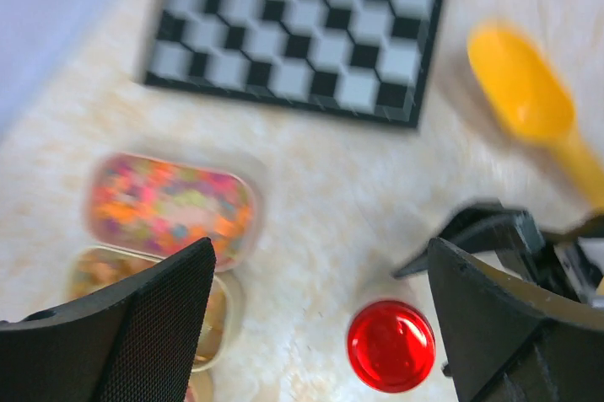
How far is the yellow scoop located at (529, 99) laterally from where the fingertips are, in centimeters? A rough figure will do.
19 centimeters to the right.
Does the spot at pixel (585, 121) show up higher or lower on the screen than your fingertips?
Higher.
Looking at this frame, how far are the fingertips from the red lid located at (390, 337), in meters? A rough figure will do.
About 0.14 meters.
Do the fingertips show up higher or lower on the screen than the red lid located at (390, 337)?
Higher.
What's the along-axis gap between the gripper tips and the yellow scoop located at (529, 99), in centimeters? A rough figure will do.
About 20 centimeters.
